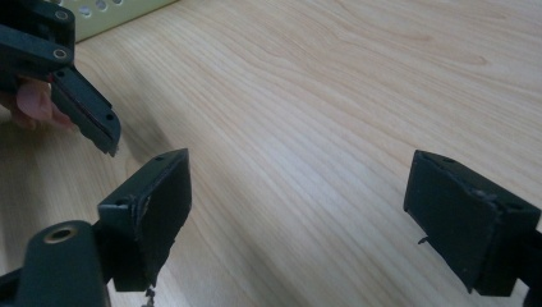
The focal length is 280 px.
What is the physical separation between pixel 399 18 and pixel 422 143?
0.137 metres

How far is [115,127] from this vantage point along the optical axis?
0.128m

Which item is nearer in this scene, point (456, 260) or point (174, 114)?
point (456, 260)

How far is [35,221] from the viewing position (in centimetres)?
14.8

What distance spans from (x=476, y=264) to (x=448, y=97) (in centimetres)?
13.8

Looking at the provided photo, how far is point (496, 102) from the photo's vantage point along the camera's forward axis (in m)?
0.167

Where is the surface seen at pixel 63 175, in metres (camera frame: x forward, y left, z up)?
(0.165, 0.124, -0.014)

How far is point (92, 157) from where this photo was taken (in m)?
0.171

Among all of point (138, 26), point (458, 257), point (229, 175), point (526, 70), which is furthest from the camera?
point (138, 26)

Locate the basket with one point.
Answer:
[108, 12]

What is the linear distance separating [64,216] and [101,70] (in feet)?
0.434

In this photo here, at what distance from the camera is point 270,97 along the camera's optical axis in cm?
19.0

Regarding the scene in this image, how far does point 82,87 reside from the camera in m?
0.126

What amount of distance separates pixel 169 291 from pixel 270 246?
0.159 ft

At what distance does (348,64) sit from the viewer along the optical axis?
20.3 cm

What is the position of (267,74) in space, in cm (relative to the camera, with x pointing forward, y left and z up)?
(20.5, 0.2, 5.8)

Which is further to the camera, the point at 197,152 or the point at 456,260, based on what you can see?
the point at 197,152

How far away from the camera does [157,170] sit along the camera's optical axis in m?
0.076
